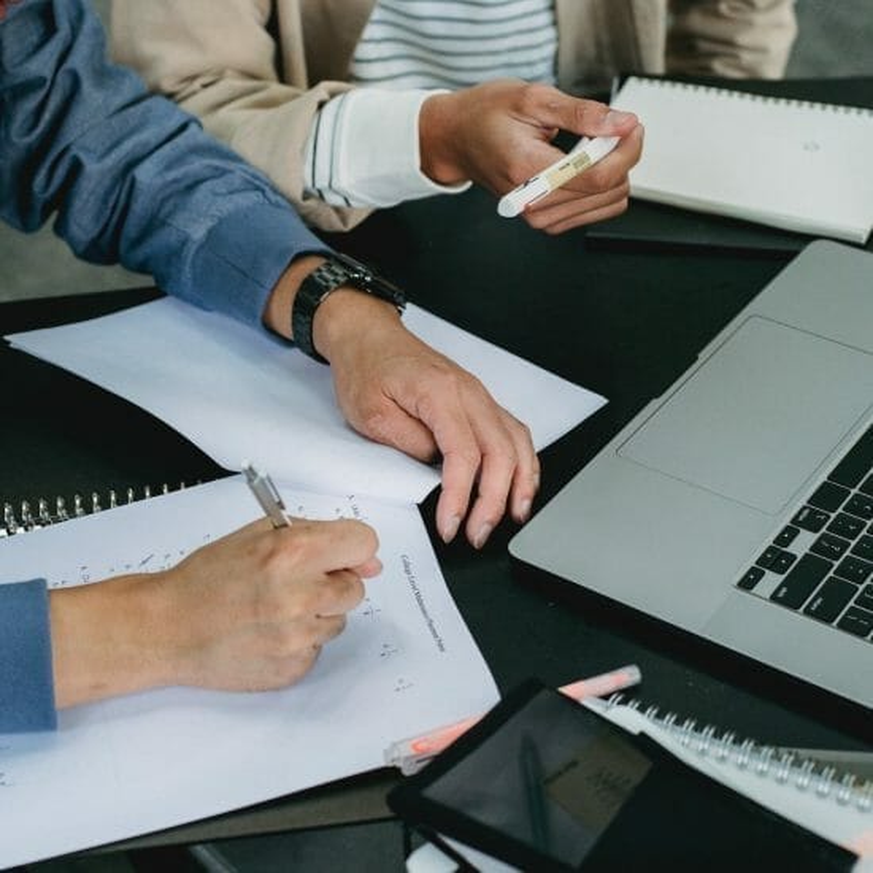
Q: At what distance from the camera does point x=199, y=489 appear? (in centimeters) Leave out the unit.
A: 111.3
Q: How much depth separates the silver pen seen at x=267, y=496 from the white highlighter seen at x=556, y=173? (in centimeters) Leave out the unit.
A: 21.2
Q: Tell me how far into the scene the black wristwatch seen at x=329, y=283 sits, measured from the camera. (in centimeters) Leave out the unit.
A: 122.2
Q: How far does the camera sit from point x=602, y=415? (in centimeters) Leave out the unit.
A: 116.0
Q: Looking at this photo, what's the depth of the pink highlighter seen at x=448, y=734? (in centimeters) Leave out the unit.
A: 93.9
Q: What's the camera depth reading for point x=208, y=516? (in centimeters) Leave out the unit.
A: 109.4
